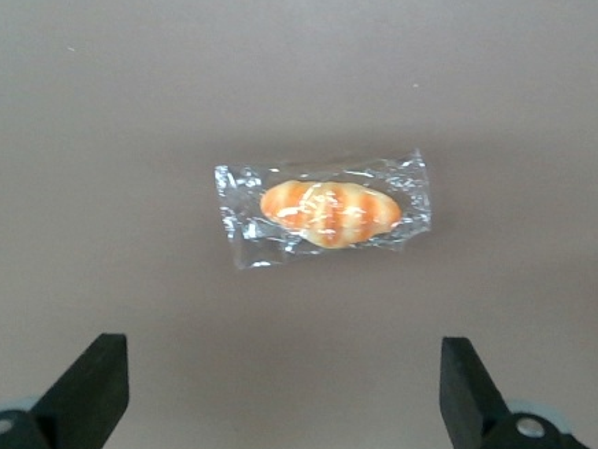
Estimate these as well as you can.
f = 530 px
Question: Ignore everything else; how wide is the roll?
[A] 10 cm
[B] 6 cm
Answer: [B] 6 cm

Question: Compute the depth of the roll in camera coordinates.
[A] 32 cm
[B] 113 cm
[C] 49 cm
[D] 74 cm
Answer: [C] 49 cm

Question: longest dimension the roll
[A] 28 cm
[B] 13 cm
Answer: [B] 13 cm

